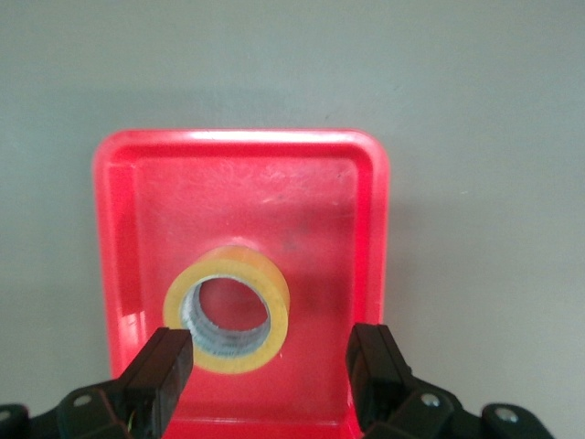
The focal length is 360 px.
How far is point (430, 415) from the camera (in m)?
0.094
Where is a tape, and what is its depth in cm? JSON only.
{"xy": [222, 351], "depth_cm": 33.1}
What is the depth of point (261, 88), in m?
0.327
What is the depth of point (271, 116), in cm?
33.1
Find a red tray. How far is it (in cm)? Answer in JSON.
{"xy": [295, 196], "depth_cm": 34.1}
